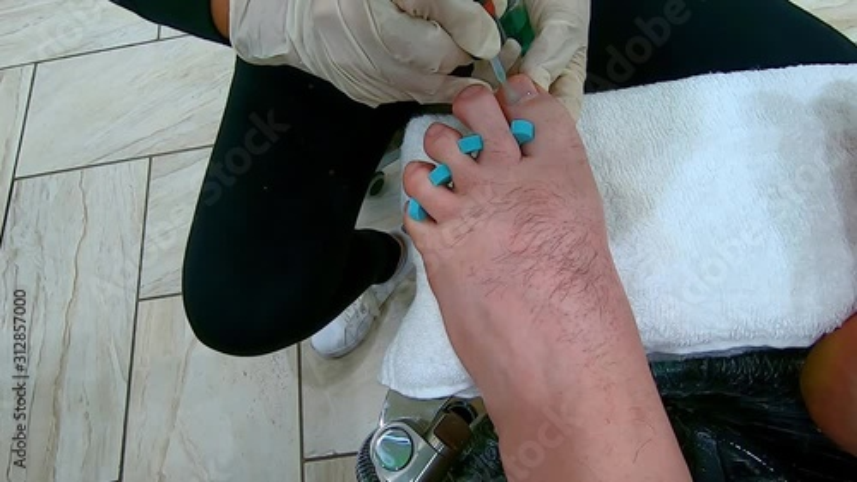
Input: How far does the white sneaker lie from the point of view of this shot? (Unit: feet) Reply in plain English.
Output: It's roughly 5.9 feet from the lens.
